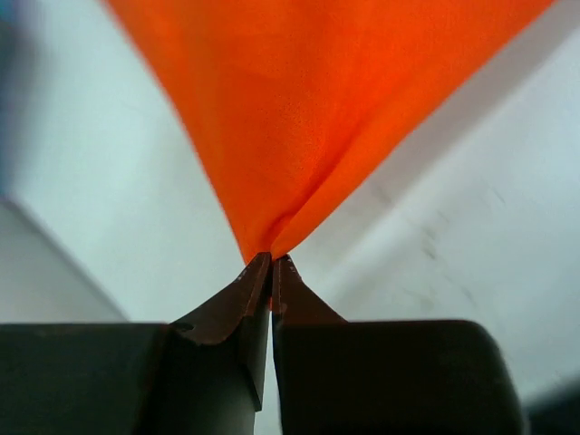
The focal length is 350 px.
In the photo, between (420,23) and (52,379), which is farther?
(420,23)

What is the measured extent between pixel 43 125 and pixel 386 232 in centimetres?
31.7

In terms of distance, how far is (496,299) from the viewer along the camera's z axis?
0.717ft

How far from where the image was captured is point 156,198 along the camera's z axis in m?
0.298

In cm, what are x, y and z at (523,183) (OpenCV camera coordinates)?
(13.2, -2.1, 19.2)

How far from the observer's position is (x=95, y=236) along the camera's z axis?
0.347m

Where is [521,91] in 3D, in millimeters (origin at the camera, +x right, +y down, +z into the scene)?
(122, -67, 178)

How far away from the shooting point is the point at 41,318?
0.430m

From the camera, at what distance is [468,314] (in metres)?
0.229

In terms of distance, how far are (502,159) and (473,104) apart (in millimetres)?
34

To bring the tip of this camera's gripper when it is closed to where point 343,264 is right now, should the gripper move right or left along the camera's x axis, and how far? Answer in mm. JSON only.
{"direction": "right", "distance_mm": 48}

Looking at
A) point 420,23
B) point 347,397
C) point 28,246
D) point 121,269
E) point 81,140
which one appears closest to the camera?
point 347,397

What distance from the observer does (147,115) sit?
27.3 centimetres

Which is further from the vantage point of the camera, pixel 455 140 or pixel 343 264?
pixel 343 264

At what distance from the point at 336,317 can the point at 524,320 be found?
19.4 cm

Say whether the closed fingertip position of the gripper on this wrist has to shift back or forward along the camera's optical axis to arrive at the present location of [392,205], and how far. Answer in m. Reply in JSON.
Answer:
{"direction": "forward", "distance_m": 0.074}

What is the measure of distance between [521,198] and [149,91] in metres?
0.258

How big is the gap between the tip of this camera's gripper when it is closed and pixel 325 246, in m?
0.108

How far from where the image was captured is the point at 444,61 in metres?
0.152

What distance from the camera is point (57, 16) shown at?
273mm

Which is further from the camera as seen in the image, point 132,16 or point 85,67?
point 85,67

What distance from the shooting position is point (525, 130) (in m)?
0.183

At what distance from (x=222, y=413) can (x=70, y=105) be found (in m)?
0.324

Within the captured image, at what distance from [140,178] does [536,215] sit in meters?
0.284

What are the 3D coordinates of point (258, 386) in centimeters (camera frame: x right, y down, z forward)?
(-0.7, 4.5, 9.6)

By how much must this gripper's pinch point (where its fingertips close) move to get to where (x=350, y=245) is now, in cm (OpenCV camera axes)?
(5.1, -0.1, 9.5)

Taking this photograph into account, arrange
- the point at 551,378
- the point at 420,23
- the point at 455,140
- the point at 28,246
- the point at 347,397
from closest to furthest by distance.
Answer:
the point at 347,397
the point at 420,23
the point at 455,140
the point at 551,378
the point at 28,246
